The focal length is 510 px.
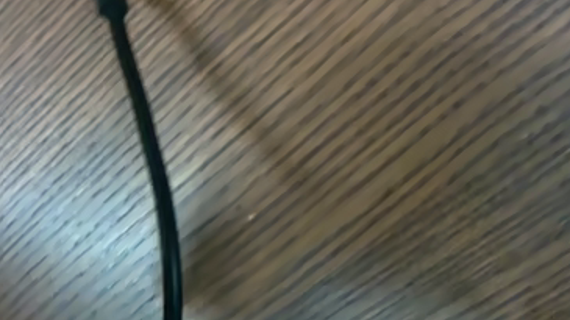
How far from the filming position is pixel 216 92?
0.362ft

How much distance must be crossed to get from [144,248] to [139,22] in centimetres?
5.2

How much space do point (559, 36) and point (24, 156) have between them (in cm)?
12.1

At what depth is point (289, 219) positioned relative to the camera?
11.0 cm

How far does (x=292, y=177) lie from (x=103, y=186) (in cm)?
4.6

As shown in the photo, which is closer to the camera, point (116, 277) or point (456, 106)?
point (456, 106)

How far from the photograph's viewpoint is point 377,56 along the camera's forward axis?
0.101 m

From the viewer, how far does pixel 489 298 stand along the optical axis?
0.336 feet

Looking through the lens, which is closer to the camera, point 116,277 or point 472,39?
point 472,39

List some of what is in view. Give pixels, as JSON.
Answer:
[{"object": "black cord", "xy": [161, 199]}]

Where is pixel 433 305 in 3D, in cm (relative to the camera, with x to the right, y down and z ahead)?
(3.1, 3.1, 10.5)

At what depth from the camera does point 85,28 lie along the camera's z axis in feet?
0.379

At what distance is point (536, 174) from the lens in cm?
9.7

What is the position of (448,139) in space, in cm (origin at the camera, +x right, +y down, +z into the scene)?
(3.3, -0.4, 10.0)

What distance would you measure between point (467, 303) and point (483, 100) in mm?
42

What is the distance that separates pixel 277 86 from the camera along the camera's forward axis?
107 mm

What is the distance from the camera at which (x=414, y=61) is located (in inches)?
3.93

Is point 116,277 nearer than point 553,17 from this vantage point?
No
